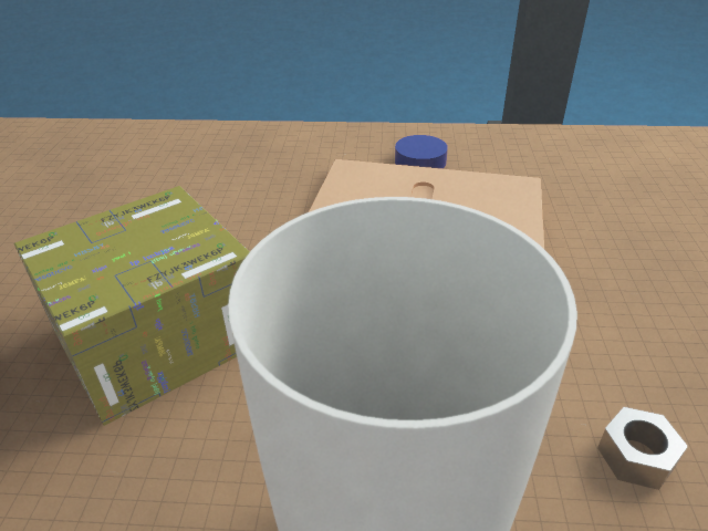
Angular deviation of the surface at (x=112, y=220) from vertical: 90°
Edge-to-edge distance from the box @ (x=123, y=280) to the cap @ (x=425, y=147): 8.2 inches
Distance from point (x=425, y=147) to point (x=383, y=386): 12.7 inches
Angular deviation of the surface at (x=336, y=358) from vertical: 2°
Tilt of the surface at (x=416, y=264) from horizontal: 89°
